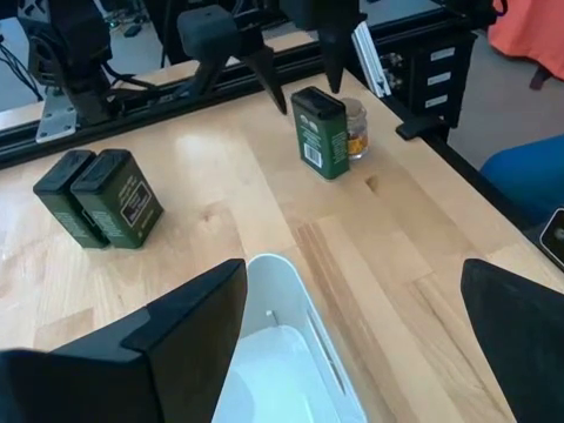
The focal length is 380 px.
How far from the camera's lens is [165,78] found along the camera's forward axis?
648 millimetres

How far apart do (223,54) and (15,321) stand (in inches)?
11.47

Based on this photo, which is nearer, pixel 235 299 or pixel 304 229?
pixel 235 299

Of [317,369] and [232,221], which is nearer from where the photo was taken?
[317,369]

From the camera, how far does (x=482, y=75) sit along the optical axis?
1.98m

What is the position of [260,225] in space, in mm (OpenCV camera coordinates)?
(-21, 14, 382)

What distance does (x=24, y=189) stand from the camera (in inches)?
19.41

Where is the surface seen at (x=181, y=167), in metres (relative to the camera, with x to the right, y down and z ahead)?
(-0.119, -0.053, 0.472)

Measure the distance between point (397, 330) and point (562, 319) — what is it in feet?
0.74

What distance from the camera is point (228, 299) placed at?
0.09 metres

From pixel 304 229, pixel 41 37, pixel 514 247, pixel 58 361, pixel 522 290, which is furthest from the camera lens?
pixel 41 37

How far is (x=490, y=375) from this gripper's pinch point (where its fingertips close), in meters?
0.20

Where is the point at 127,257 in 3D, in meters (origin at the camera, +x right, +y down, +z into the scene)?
(-0.148, 0.045, 0.381)

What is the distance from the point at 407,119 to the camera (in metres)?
0.46

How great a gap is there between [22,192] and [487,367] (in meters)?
0.53

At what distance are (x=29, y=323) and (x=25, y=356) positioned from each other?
0.37m

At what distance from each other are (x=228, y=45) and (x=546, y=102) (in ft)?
6.53

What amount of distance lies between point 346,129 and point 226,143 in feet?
0.58

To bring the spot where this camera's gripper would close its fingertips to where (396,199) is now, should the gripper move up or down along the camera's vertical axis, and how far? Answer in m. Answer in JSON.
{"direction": "up", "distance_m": 0.032}

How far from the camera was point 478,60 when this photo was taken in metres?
2.10

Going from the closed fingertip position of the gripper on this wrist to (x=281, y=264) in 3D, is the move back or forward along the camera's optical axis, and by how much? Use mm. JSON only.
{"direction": "forward", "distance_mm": 137}

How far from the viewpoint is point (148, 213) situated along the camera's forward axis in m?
0.40

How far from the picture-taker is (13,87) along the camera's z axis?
8.919 feet

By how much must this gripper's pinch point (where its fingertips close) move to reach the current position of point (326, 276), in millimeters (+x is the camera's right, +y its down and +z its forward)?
(18, 36, 216)

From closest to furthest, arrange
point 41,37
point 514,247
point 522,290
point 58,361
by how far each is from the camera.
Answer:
point 58,361 → point 522,290 → point 514,247 → point 41,37

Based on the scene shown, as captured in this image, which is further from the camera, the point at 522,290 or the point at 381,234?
the point at 381,234

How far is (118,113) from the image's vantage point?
0.55 meters
